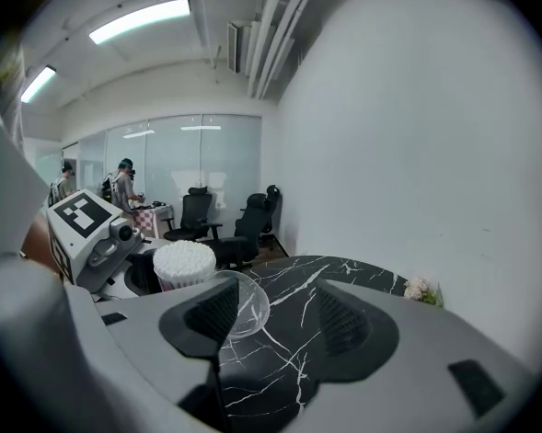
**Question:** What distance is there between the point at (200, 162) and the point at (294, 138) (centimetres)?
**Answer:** roughly 176.1 centimetres

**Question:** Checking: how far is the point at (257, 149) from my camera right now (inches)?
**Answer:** It's about 98.5 inches away.

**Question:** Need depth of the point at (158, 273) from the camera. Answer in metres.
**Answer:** Looks like 0.089 metres.

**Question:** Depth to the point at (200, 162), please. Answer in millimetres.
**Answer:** Its depth is about 2325 millimetres.

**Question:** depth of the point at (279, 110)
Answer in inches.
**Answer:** It's about 88.2 inches away.

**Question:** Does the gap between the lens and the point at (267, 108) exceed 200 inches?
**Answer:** No

